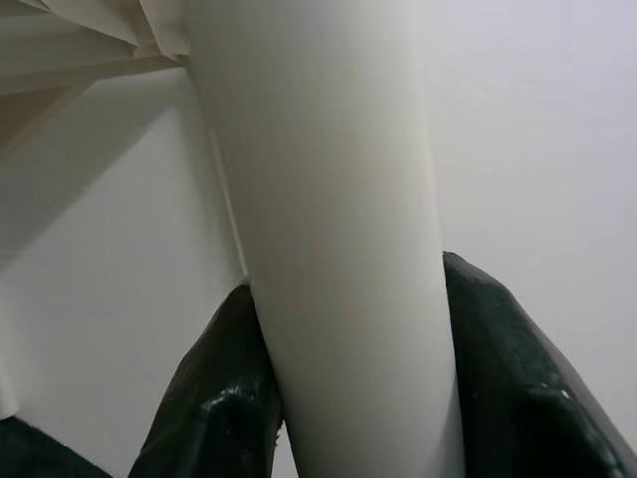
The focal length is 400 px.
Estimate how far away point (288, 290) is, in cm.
6.1
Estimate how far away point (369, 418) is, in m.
0.062
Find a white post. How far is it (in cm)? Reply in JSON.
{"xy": [311, 84], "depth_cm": 5.5}
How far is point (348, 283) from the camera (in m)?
0.058
